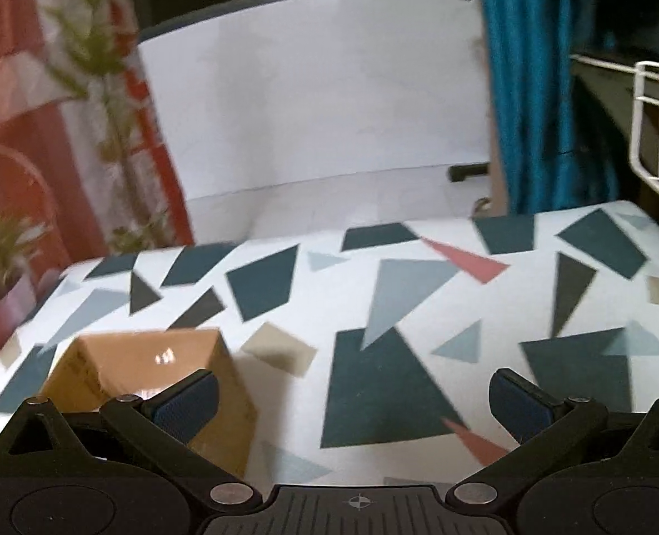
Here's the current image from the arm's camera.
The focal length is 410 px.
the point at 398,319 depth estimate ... 17.0 in
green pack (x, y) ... Can't see any green pack
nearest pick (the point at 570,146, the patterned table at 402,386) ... The patterned table at 402,386
